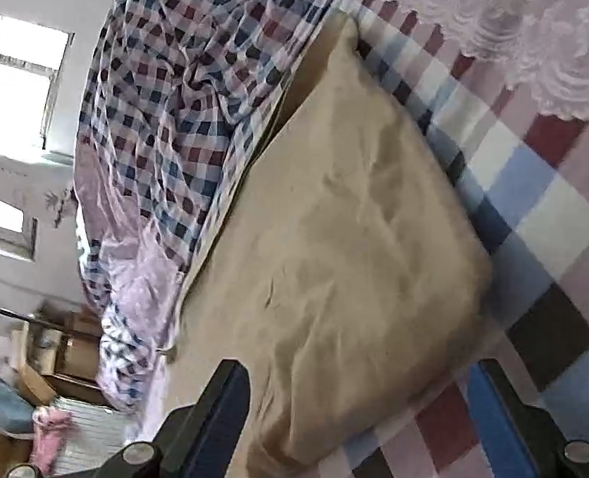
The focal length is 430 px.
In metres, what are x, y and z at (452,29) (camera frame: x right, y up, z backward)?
(0.088, 0.123, -0.219)

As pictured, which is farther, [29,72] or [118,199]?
[29,72]

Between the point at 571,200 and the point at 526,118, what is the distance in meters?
0.044

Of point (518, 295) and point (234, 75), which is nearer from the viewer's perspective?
point (518, 295)

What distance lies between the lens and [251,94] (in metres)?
0.599

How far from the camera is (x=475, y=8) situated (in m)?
0.203

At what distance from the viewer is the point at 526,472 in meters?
0.064

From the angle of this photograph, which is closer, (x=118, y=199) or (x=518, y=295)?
(x=518, y=295)

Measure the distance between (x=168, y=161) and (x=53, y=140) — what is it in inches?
34.40

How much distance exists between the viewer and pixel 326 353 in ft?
0.569

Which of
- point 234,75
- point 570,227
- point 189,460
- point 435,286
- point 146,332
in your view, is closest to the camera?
point 189,460

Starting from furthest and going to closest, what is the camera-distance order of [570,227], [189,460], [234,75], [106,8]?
1. [106,8]
2. [234,75]
3. [570,227]
4. [189,460]

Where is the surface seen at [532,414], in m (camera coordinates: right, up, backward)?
(0.050, -0.038, -0.078)

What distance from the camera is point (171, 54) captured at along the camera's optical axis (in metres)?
0.782

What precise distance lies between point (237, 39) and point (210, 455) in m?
0.649

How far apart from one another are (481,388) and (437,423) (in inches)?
2.16

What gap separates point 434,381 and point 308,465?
0.097m

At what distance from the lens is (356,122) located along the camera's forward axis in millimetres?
252

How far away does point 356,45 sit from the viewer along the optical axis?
313mm

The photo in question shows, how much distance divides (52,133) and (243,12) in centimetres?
100.9

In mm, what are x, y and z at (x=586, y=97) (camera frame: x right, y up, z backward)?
(92, 48, -112)

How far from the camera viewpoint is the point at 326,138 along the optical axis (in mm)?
285

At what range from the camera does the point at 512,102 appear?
0.153 meters
